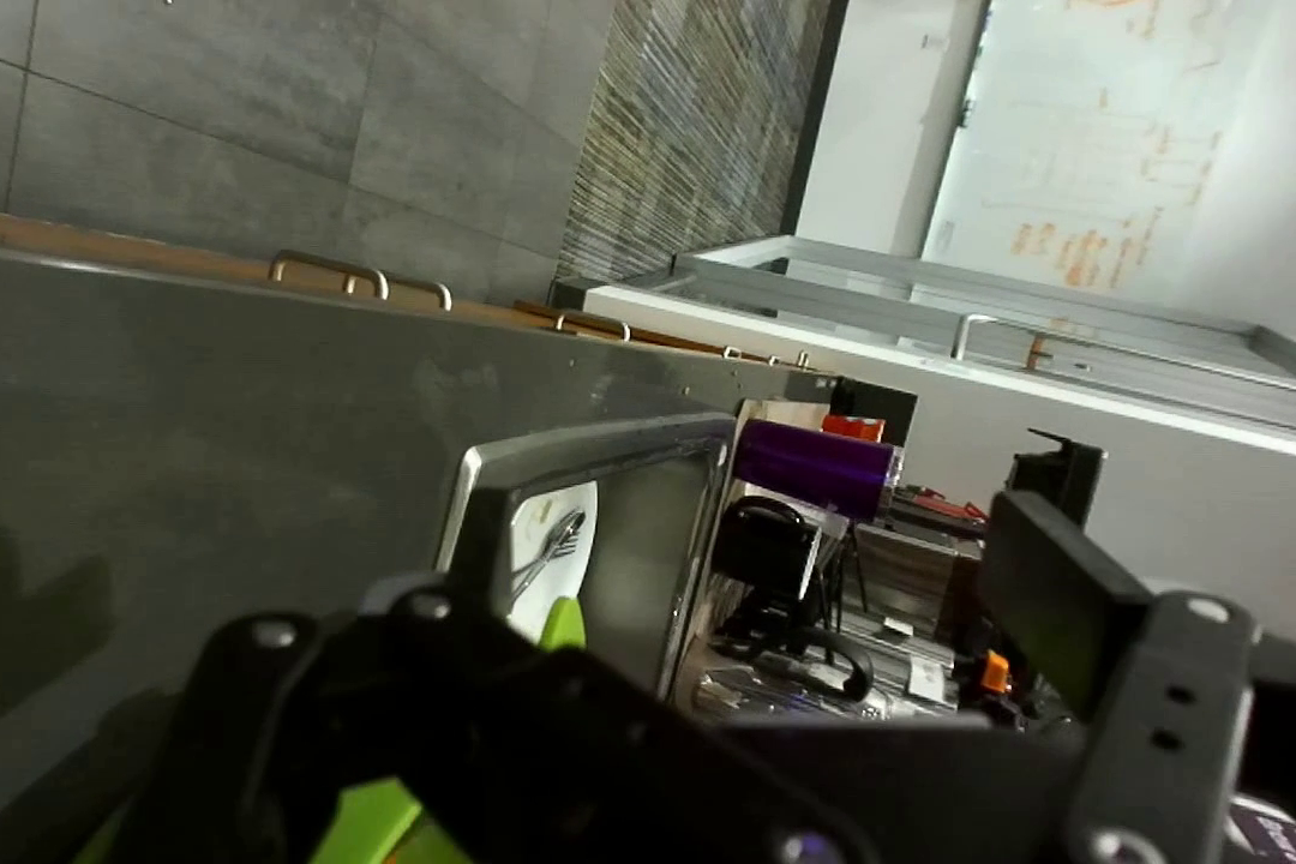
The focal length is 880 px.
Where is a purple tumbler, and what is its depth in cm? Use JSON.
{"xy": [816, 466], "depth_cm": 89.1}
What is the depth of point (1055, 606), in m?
0.137
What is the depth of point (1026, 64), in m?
4.550
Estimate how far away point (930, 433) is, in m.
2.166
